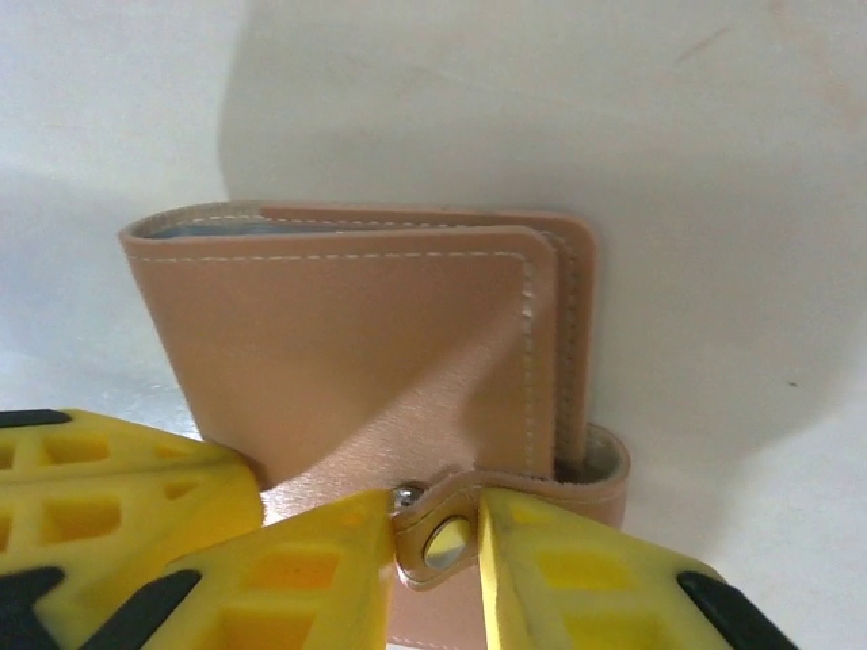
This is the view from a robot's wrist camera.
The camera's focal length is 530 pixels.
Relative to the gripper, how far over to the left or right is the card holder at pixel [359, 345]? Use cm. 1.2 cm to the left
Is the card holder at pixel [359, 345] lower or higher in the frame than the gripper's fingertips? higher
